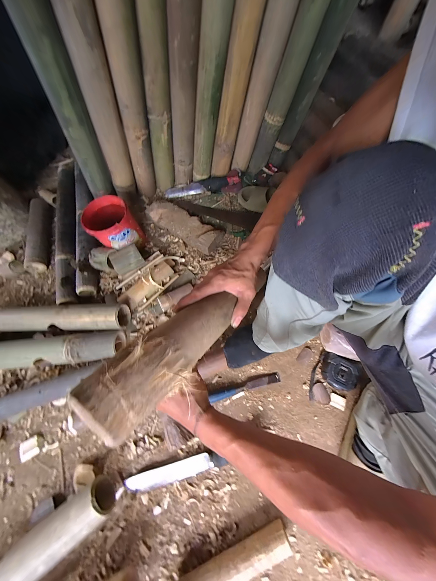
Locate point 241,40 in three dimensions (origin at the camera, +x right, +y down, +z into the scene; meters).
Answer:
(0.062, -0.654, 0.516)

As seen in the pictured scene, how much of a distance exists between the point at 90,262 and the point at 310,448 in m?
0.723

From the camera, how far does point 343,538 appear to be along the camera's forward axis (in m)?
0.174

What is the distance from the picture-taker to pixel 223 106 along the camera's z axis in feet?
2.069

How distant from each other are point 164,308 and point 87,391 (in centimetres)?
41.2

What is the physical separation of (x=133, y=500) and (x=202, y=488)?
0.167 metres

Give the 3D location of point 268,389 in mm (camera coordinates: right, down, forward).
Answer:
(137, 270, 538)

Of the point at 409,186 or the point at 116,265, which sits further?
the point at 116,265

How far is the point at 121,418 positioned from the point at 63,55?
2.309 ft

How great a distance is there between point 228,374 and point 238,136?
0.819m

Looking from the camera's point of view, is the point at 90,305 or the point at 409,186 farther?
the point at 90,305

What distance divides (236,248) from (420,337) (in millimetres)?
549

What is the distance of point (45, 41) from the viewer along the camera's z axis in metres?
0.388

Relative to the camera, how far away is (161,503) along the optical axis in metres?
0.458

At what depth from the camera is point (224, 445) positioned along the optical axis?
25.2cm

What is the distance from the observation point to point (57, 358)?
53.8cm

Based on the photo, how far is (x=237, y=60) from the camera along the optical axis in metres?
0.561

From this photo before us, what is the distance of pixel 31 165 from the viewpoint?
95.0 centimetres

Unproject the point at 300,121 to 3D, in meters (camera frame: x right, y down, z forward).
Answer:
(0.293, -0.603, 0.703)

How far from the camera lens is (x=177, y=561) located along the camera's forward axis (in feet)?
1.376

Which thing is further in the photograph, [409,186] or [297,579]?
[297,579]

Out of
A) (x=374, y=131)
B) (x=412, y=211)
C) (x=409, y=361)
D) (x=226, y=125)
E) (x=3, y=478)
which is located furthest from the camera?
(x=226, y=125)

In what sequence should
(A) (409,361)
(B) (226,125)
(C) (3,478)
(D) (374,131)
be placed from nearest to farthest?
(D) (374,131)
(A) (409,361)
(C) (3,478)
(B) (226,125)
